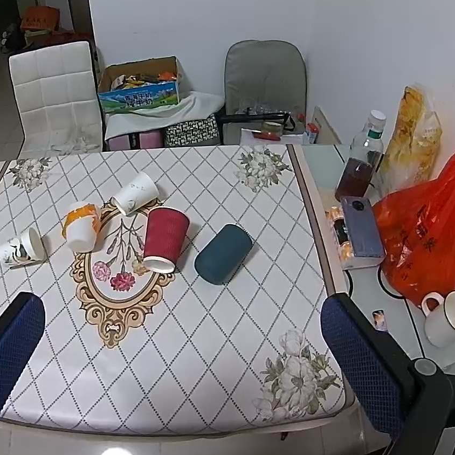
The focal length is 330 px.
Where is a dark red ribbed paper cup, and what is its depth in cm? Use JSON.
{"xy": [165, 226], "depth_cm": 65.6}
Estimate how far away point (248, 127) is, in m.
1.512
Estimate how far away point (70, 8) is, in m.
3.566
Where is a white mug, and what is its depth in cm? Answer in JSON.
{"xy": [141, 190], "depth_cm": 75.0}
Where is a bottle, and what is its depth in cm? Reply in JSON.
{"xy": [366, 151], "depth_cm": 67.2}
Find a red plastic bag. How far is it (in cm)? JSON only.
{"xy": [426, 221], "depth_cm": 52.2}
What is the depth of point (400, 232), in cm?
59.3
